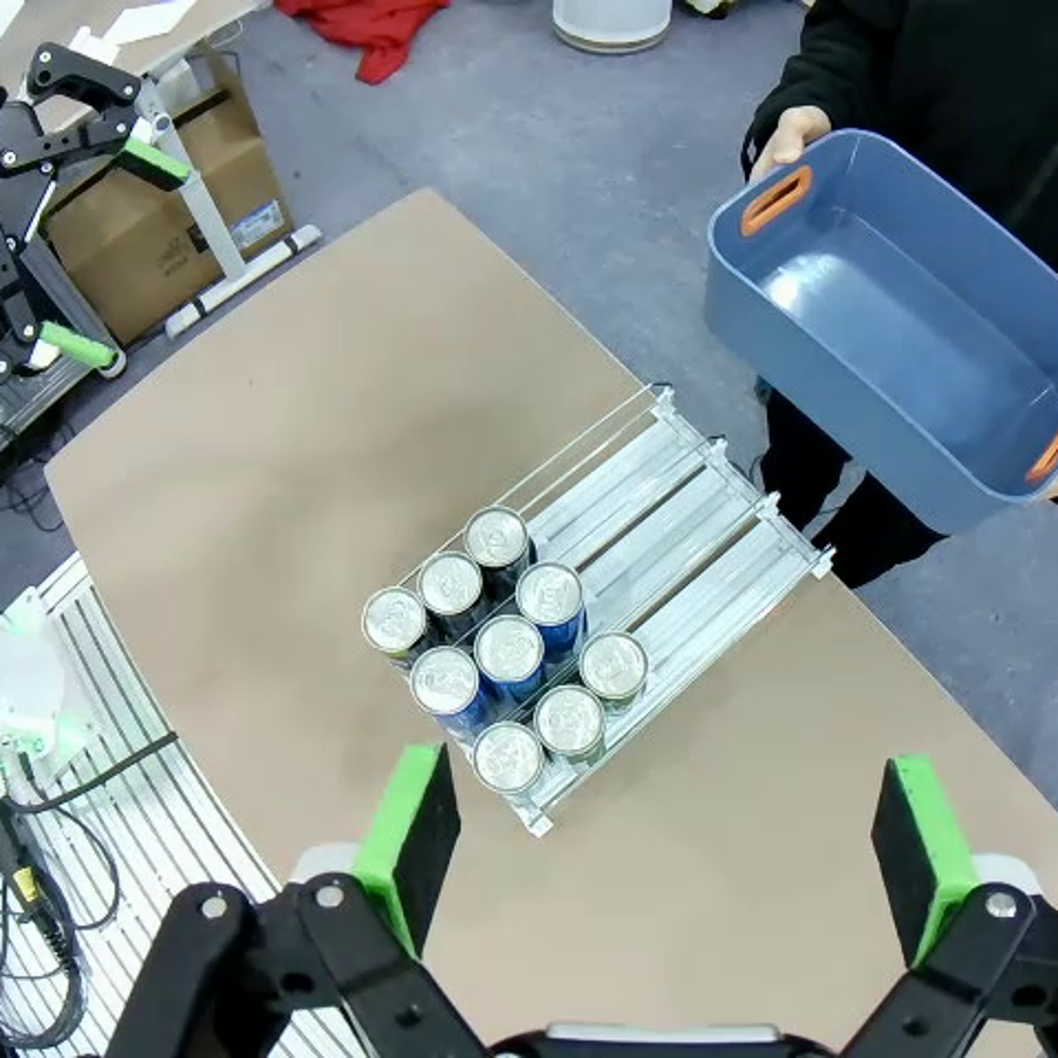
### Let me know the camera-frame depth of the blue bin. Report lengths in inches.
23.7in

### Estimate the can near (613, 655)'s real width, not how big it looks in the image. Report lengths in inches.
2.1in

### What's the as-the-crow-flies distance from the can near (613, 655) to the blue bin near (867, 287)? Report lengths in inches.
14.0in

